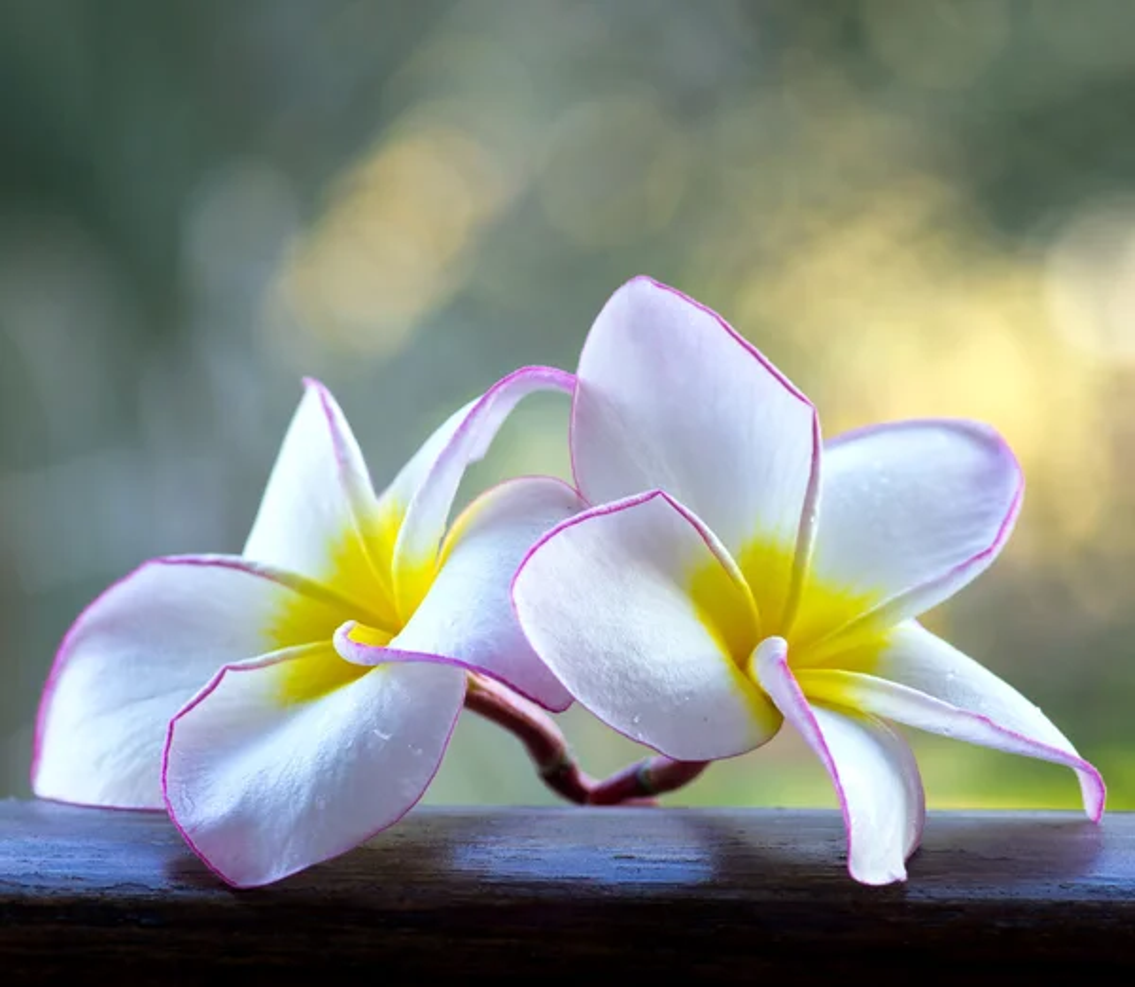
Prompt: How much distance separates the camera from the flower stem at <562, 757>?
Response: 267 millimeters

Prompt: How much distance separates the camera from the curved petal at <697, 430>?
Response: 238 millimeters

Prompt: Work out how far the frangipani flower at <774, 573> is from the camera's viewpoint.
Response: 237 millimeters

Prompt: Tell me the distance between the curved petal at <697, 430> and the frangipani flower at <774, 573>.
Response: 20 millimeters

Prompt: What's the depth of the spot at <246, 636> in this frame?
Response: 251 millimeters

